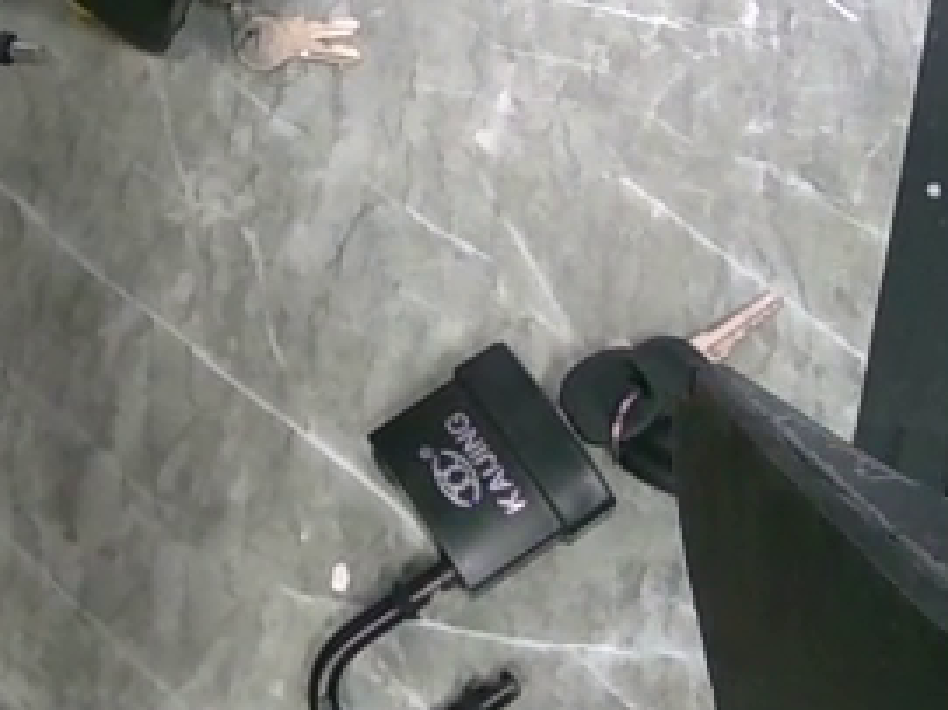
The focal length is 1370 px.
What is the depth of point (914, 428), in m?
0.411
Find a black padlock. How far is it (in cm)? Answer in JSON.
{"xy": [491, 463], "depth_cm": 37.2}
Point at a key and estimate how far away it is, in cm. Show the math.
Position in the image: (271, 43)
Opposite edges: (236, 43), (351, 43)
Span in the image = 351 − 236 = 115 px
Actual span ≈ 3.8 cm
Depth = focal length × actual span ÷ span in the image = 1370 × 3.8 ÷ 115 = 45.3 cm
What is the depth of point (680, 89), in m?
0.447
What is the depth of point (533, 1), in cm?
45.7
